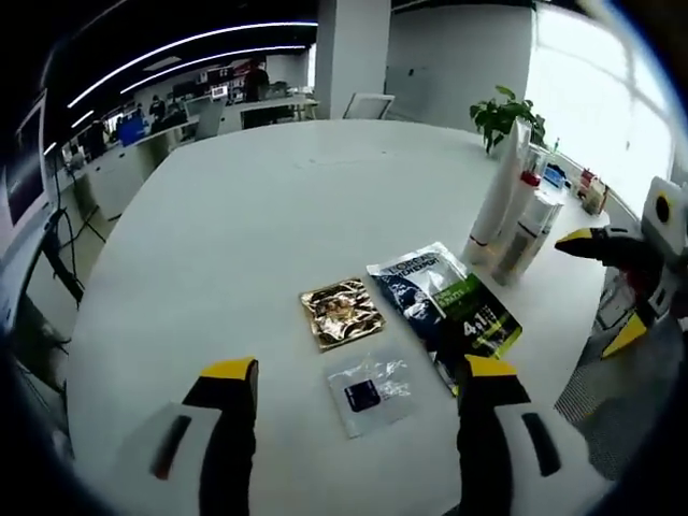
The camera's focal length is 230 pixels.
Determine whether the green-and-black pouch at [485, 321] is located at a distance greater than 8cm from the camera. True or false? true
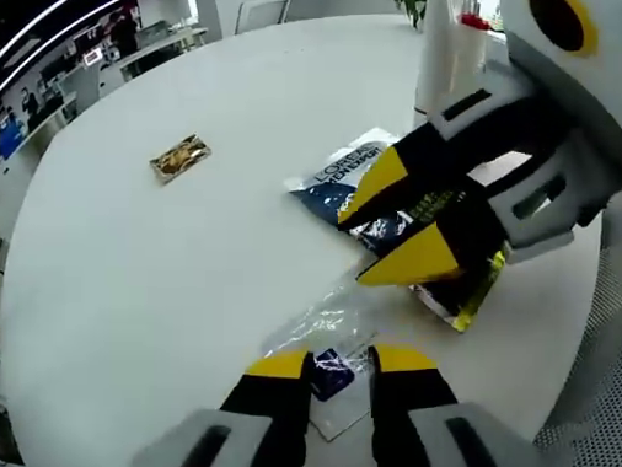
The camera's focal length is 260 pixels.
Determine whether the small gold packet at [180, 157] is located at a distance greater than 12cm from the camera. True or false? true
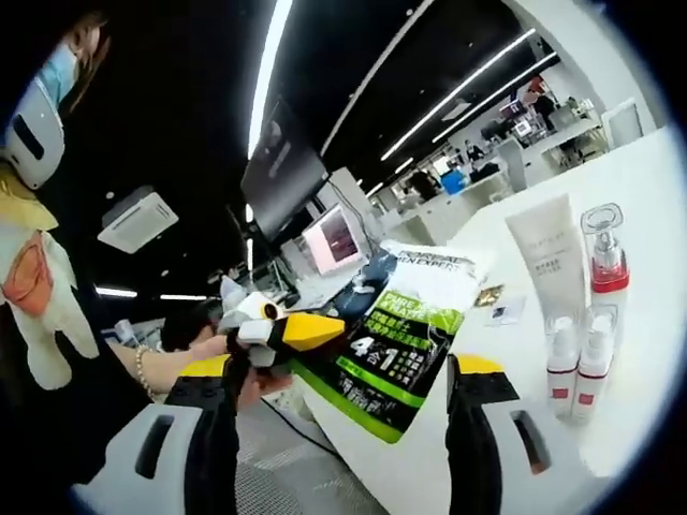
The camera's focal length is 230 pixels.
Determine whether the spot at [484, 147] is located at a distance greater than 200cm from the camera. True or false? true
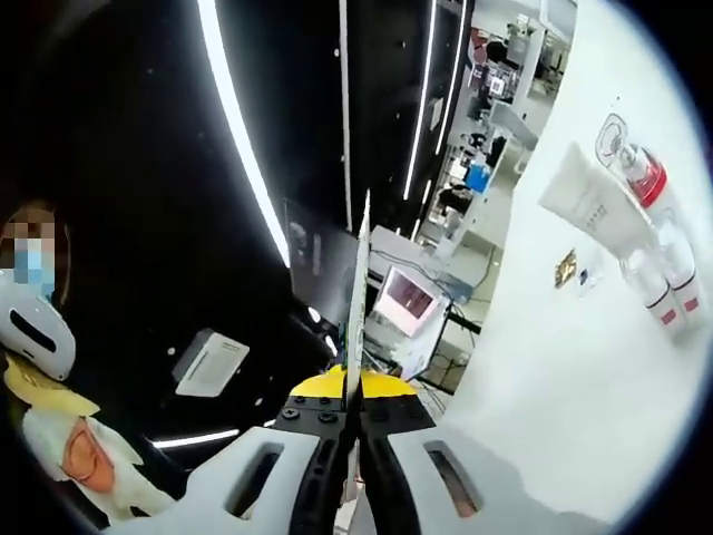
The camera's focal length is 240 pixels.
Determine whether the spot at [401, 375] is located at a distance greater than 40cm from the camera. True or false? true
